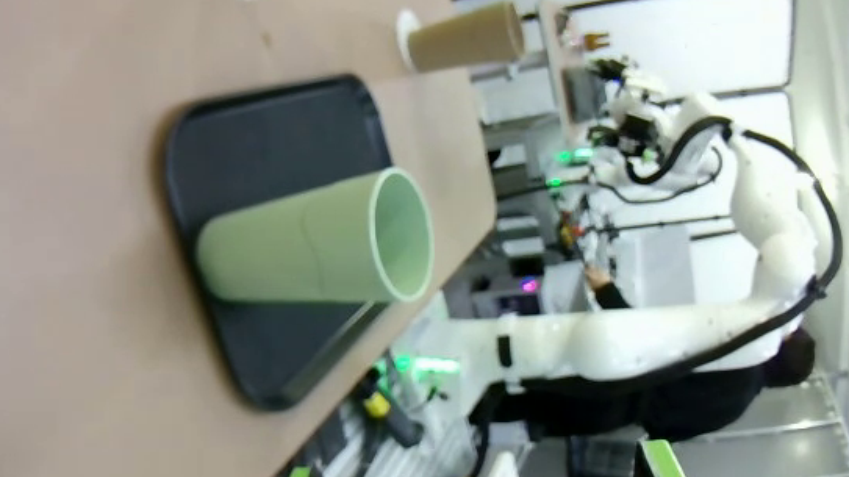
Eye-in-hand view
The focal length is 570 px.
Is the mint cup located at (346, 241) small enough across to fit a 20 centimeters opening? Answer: yes
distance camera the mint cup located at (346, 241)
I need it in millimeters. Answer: about 332 millimeters
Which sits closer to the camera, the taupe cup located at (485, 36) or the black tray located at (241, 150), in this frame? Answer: the black tray
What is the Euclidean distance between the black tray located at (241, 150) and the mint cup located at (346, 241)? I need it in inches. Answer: about 7.2 inches
